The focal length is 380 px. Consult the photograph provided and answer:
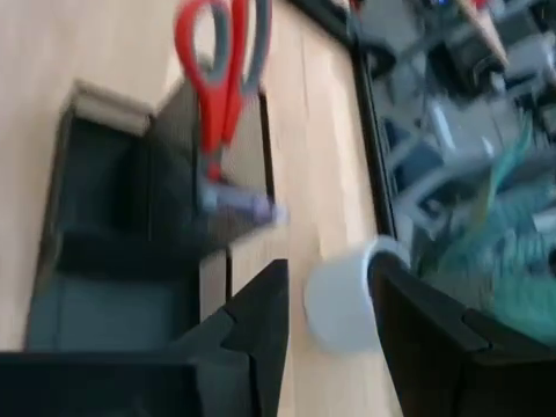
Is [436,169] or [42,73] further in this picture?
[436,169]

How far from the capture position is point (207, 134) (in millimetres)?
224

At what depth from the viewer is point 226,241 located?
0.24 m

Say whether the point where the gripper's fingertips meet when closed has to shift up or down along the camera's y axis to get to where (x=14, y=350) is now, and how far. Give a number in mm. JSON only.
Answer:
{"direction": "down", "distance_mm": 58}

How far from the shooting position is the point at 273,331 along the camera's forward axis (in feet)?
0.24

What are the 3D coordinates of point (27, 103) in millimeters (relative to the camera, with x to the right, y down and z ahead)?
(-166, -70, 253)

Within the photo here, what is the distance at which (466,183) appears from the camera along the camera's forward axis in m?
1.46

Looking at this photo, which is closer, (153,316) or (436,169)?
(153,316)

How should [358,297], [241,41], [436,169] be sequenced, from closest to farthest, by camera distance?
[241,41], [358,297], [436,169]

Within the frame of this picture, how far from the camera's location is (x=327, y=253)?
0.40 m

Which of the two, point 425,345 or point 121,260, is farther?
point 121,260

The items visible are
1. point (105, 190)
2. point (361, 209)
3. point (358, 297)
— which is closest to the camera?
point (105, 190)

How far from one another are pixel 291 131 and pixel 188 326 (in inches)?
9.91

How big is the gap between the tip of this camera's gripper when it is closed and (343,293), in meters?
0.22

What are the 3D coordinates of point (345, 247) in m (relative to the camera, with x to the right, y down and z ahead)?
(0.078, 0.045, 0.428)

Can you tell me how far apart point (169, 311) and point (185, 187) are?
99 millimetres

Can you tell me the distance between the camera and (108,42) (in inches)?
12.23

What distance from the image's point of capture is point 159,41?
0.35 meters

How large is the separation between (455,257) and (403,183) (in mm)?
1353

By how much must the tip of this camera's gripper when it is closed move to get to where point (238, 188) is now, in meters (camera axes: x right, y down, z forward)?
(-0.039, -0.032, 0.124)

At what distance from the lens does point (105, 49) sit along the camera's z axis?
30.7 centimetres

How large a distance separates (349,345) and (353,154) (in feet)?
0.87

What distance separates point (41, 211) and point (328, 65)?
43.8 cm

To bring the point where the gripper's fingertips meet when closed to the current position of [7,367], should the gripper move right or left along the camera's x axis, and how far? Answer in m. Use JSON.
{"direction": "left", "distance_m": 0.040}

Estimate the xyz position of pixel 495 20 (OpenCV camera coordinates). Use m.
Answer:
(1.662, -1.441, 2.776)

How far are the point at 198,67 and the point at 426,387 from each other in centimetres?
17.9

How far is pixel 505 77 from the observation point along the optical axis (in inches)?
104.75
